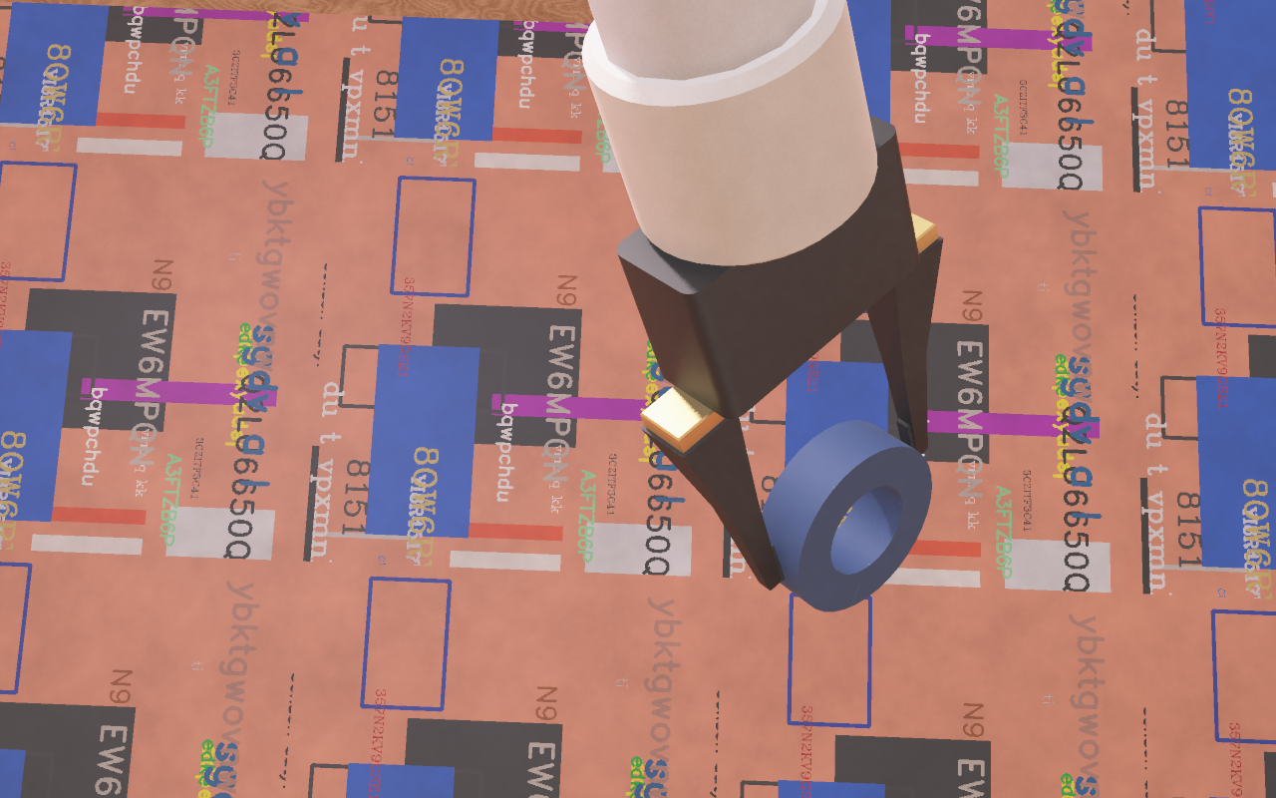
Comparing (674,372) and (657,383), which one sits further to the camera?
(657,383)

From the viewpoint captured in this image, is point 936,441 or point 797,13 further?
point 936,441

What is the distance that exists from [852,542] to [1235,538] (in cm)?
97.0

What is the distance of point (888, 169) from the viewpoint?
1.347 ft

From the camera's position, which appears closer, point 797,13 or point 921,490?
point 797,13

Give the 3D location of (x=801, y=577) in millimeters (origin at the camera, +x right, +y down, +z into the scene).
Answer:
(51, 55, 483)

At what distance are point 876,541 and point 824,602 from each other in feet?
0.095

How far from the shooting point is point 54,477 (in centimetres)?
137.6

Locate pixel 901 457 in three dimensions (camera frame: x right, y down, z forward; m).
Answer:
(0.083, 0.018, 0.489)

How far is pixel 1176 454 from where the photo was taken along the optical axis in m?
1.382

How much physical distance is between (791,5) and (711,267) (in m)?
0.071

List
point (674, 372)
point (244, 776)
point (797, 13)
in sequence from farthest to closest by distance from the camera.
point (244, 776) > point (674, 372) > point (797, 13)

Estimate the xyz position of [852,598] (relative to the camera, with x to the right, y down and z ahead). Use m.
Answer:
(0.070, 0.065, 0.507)

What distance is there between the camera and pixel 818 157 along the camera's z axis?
36.7cm

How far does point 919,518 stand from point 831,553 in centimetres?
3.1

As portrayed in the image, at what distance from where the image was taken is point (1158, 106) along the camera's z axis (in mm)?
1446

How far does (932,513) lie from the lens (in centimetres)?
137.2

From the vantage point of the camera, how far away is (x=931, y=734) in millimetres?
1335

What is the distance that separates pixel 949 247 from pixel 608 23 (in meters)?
1.107

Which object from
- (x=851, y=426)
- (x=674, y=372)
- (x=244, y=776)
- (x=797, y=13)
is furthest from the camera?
(x=244, y=776)

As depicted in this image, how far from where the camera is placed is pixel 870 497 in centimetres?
51.3

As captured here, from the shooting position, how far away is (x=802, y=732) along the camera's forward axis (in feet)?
4.379

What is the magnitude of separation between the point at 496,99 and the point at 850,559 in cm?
101.3
